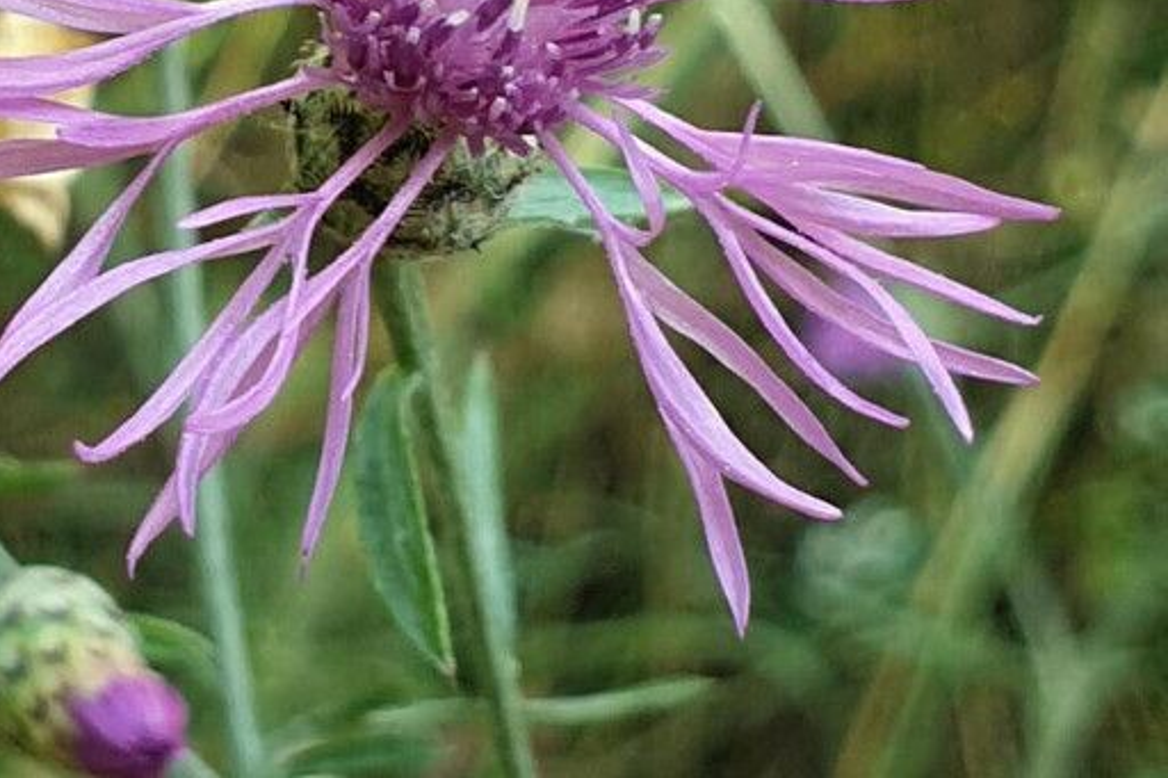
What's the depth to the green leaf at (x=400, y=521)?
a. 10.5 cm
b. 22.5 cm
a
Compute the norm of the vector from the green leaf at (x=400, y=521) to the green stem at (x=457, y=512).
0.4 cm
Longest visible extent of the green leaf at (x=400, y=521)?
1.0 cm
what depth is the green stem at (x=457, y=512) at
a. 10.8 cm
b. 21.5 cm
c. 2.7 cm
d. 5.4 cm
a
